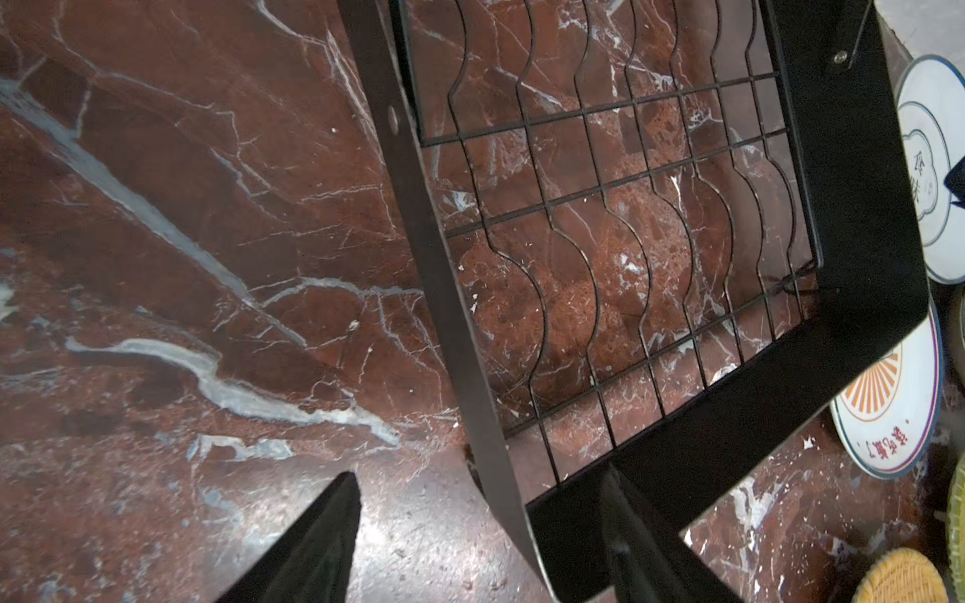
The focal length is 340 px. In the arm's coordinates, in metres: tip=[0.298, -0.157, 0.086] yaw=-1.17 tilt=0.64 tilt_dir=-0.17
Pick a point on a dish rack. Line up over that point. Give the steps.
Dish rack: at (648, 118)
Spot straight below the gripper: (422, 419)
Gap right in the image ≈ 0.145 m
Gap up in the image ≈ 0.169 m
Image right, in the arm's axes = (cos(yaw), sin(yaw)) = (cos(-1.17), sin(-1.17)) = (0.390, -0.921)
Image up, in the arm's axes = (-sin(yaw), cos(yaw)) = (0.921, 0.390)
Move = gap right * image right + gap up * image up = 0.145 * (0.390, -0.921) + 0.169 * (0.921, 0.390) = (0.212, -0.068) m
Target = tip + move = (0.298, -0.157) + (0.212, -0.068) = (0.510, -0.225) m
Distance to move = sqrt(0.212^2 + (-0.068)^2) = 0.223 m
Lined up before the move (within 0.02 m)? 0.223 >= 0.02, so no
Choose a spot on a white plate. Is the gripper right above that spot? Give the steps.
White plate: at (872, 421)
Spot straight below the gripper: (422, 419)
Gap right in the image ≈ 0.392 m
Gap up in the image ≈ -0.037 m
Image right, in the arm's axes = (cos(yaw), sin(yaw)) = (cos(-1.17), sin(-1.17)) = (0.390, -0.921)
Image up, in the arm's axes = (-sin(yaw), cos(yaw)) = (0.921, 0.390)
Move = gap right * image right + gap up * image up = 0.392 * (0.390, -0.921) + (-0.037) * (0.921, 0.390) = (0.119, -0.375) m
Target = tip + move = (0.298, -0.157) + (0.119, -0.375) = (0.417, -0.532) m
Distance to move = sqrt(0.119^2 + (-0.375)^2) = 0.393 m
Lined up (within 0.02 m)? 0.393 >= 0.02, so no
